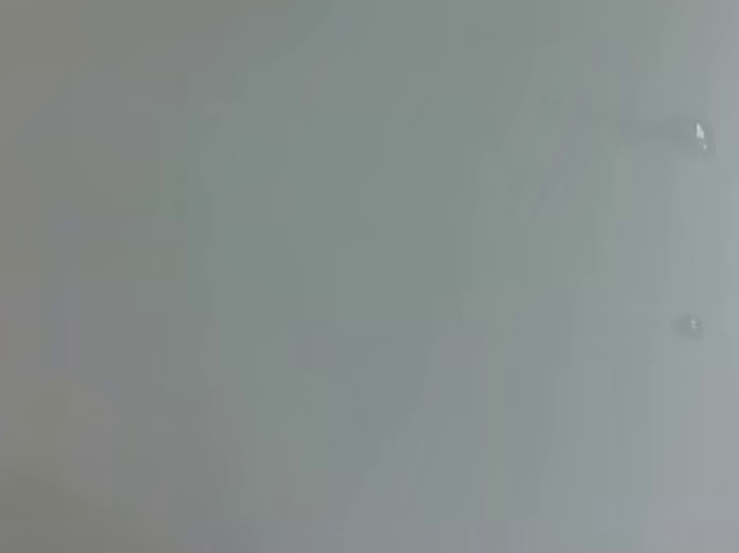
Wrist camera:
I need to know: is the spot at pixel 219,237 over 0.72 metres from the camera?
[a] Yes
[b] No
Answer: b
What's the distance from my viewpoint to the spot at pixel 559,390?
[a] 0.177 metres
[b] 0.382 metres
Answer: b
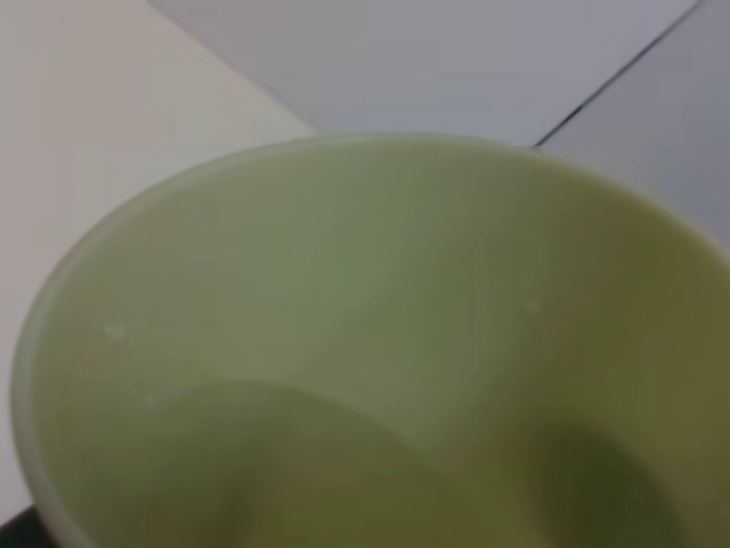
I need to know: is the spot at pixel 241,31 over 1 metre from the camera?
[a] Yes
[b] No
Answer: b
What's the distance from my viewpoint to the spot at pixel 21,259?
[a] 0.358 metres
[b] 0.561 metres
[c] 0.229 metres
[d] 0.878 metres
Answer: a
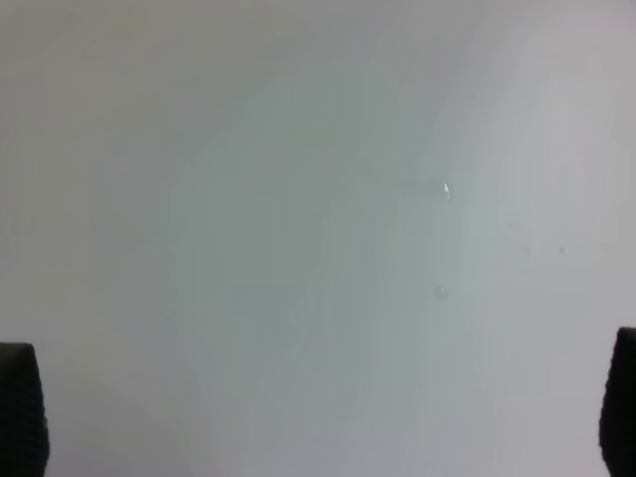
I need to know: is the spot at pixel 315,408 over 0.3 metres from the camera?
[a] Yes
[b] No
Answer: a
What's the distance from my viewpoint to the spot at pixel 56,77?
[a] 1.058 metres
[b] 0.301 metres
[c] 0.457 metres
[d] 0.696 metres
Answer: c
